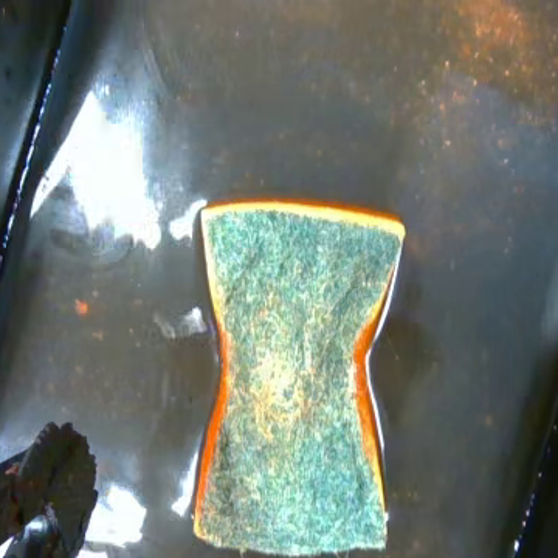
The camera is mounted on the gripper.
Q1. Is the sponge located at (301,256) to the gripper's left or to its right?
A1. left

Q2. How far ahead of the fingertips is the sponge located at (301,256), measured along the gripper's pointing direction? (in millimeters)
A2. 51 millimeters

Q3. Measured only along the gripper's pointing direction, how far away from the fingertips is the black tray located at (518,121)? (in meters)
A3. 0.095 meters

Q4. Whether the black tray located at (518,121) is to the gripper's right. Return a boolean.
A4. true

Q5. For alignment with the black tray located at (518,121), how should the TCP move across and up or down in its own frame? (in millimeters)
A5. right 56 millimeters, up 47 millimeters

